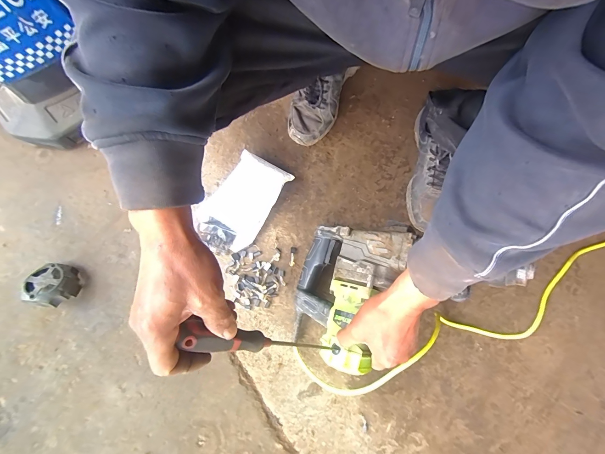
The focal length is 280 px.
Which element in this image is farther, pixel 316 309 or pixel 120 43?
pixel 316 309

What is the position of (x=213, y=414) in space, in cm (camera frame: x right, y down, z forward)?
(-17.0, 35.7, 53.6)

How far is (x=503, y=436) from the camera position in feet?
1.764

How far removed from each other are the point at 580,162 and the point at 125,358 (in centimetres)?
73.7

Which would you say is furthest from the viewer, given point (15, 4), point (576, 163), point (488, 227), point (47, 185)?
point (47, 185)

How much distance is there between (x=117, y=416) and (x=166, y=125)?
58.5cm

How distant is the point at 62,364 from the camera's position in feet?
1.836

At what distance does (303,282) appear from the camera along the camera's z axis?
565mm

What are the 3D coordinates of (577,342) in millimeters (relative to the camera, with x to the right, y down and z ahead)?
(559, 234, 572)

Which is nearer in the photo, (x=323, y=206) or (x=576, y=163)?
(x=576, y=163)

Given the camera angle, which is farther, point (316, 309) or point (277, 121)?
point (277, 121)

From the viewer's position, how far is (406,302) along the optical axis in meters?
0.357

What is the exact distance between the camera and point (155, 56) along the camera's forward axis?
0.782 feet

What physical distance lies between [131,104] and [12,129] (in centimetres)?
61.2

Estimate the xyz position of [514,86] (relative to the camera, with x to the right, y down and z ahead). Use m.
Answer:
(0.198, -0.132, 0.263)

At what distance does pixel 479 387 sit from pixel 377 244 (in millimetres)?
373

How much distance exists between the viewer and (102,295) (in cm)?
58.9

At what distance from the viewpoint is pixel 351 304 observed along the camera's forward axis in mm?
455

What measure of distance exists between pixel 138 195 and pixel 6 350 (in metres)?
0.599

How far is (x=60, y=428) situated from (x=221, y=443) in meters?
0.308

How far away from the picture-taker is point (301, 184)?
0.640m

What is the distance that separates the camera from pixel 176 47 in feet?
0.809

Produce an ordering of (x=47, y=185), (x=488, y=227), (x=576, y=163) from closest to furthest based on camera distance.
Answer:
(x=576, y=163), (x=488, y=227), (x=47, y=185)
